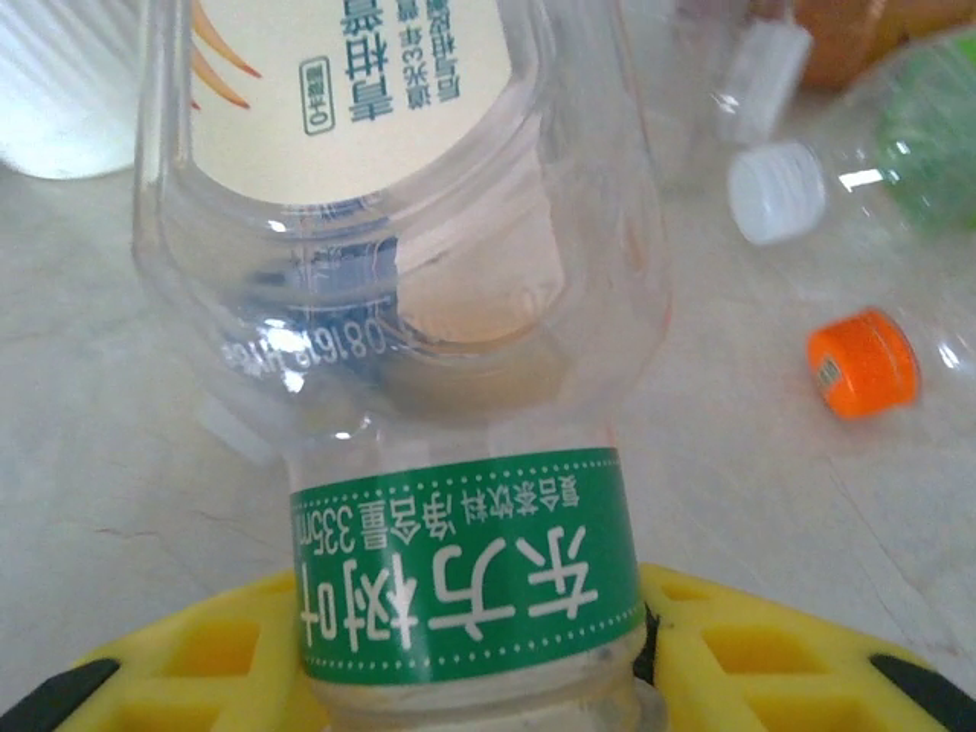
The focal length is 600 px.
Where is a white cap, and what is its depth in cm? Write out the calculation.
Position in the image: (776, 192)
Edge pixels: (764, 143), (788, 239)
Size in the image = √((788 − 764)² + (239 − 143)²) = 99 px
Physical size ≈ 3.3 cm
Depth = focal length × physical size / size in the image = 600 × 3.3 / 99 = 20.0 cm
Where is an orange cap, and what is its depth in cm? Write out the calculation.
Position in the image: (863, 362)
Edge pixels: (816, 383), (911, 348)
Size in the image = √((911 − 816)² + (383 − 348)²) = 101 px
Physical size ≈ 2.9 cm
Depth = focal length × physical size / size in the image = 600 × 2.9 / 101 = 17.2 cm
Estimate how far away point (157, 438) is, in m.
0.25
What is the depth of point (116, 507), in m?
0.24
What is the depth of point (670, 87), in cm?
21.3
